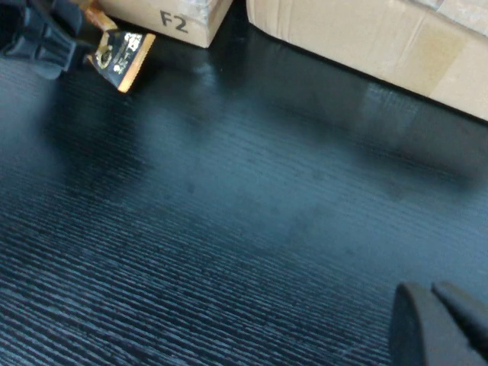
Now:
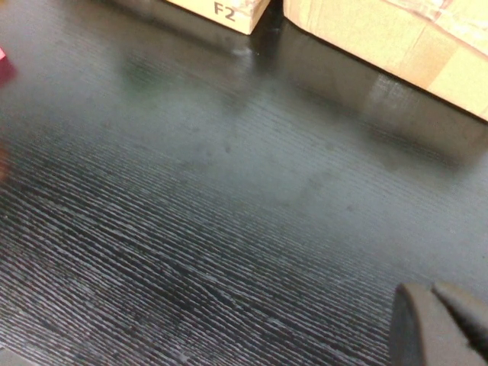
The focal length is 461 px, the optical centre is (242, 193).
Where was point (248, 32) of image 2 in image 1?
[206, 45]
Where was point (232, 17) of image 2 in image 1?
[183, 28]
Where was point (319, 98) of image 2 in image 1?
[299, 117]
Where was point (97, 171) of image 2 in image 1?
[25, 231]
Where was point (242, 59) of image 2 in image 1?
[202, 78]
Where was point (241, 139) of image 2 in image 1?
[206, 174]
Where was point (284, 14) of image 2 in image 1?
[249, 20]
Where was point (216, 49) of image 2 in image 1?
[169, 67]
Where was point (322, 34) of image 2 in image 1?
[296, 41]
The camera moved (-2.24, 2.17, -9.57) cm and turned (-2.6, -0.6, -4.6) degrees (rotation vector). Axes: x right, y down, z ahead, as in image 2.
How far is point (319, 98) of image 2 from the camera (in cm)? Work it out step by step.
Same point in image 1: (299, 117)
Lens distortion: small
Without the rotation = (299, 117) rotated by (2.6, 0.6, 4.6) degrees = (311, 100)
Parallax in x = 311 - 319 = -8 px, too small to triangulate
Estimated depth ~ 49.7 cm
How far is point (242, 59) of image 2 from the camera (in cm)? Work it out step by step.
Same point in image 1: (202, 78)
Lens distortion: small
Without the rotation = (202, 78) rotated by (2.6, 0.6, 4.6) degrees = (217, 53)
Parallax in x = 217 - 242 = -25 px
Pixels from centre = 217 - 242 = -25 px
Depth = (focal length * move right - pixels from centre * move ahead) / parallax = (461 * (-2.24) - (-25) * (-9.57)) / (-25) = (-1032.64 - 239.25) / (-25) = -1271.89 / (-25) = 50.9 cm
